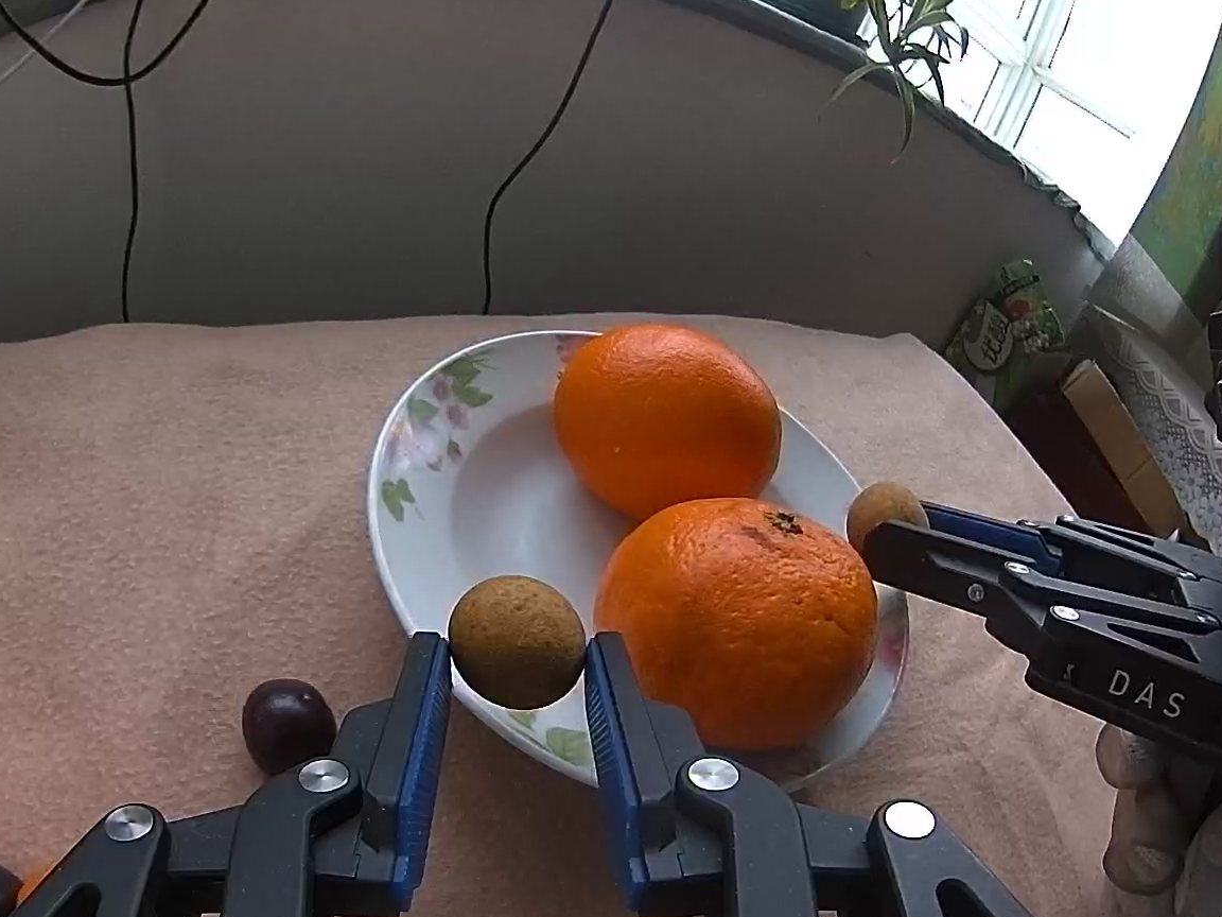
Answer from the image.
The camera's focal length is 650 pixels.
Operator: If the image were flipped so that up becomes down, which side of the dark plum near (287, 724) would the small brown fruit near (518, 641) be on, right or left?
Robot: Right.
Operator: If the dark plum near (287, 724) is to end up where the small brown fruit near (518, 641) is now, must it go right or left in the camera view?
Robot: Right.
